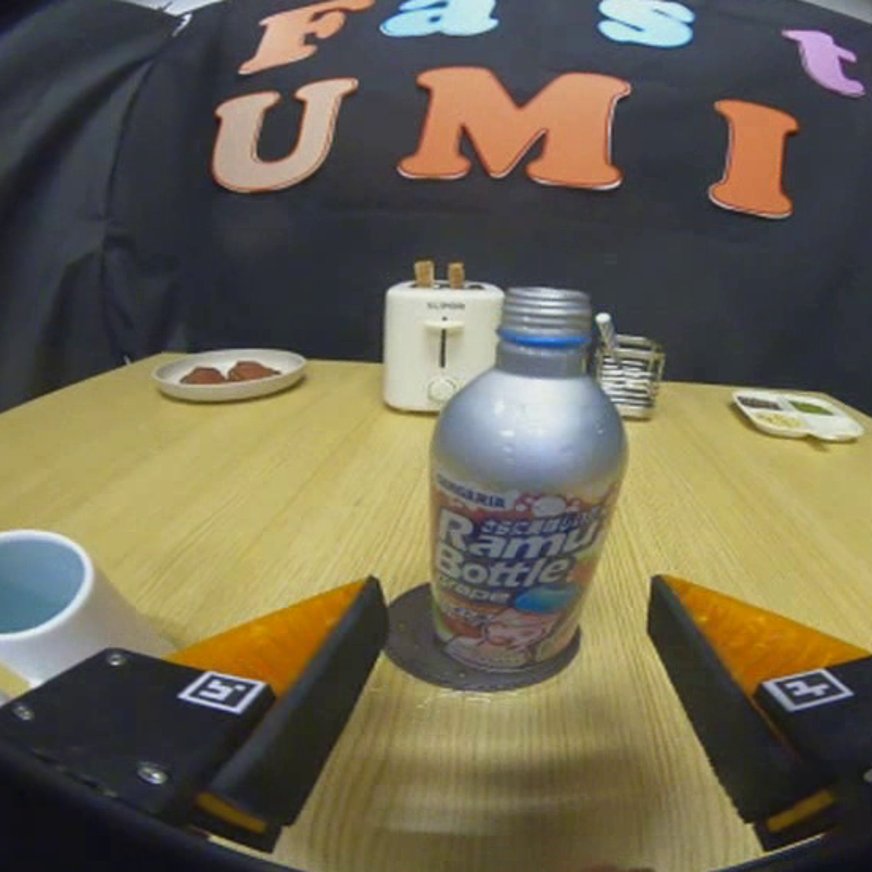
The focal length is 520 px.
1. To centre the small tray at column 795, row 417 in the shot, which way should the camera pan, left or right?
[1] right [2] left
[1]
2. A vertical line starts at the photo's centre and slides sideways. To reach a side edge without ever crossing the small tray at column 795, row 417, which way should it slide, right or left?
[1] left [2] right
[1]
